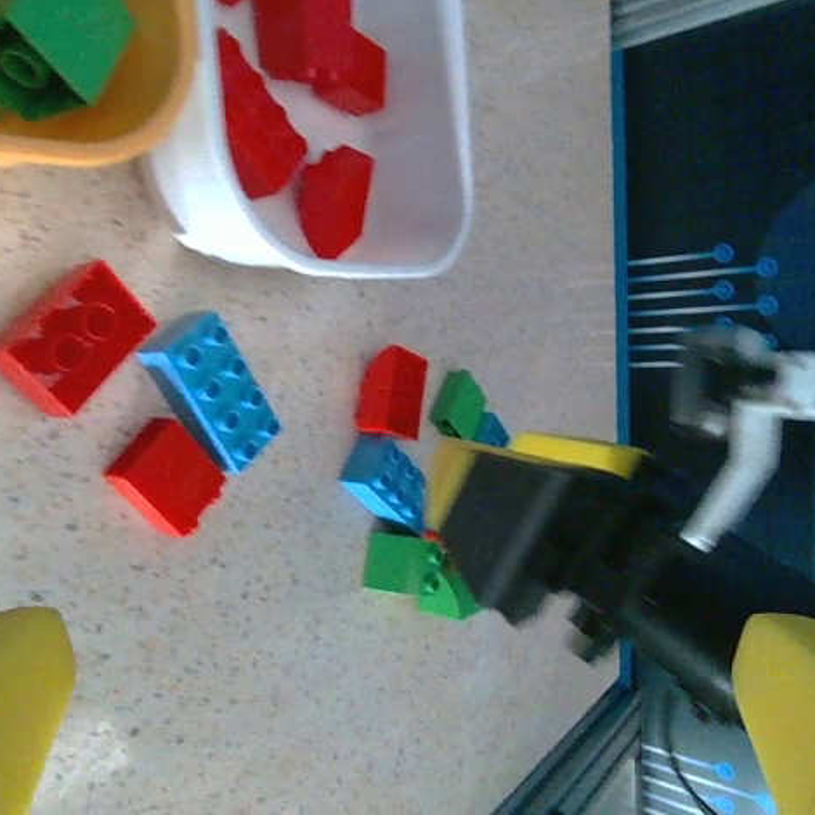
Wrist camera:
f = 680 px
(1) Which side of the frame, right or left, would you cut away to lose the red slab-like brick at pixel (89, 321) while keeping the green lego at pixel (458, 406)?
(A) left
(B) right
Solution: (A)
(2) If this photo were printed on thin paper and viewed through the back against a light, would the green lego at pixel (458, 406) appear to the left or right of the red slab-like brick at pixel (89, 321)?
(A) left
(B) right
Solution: (A)
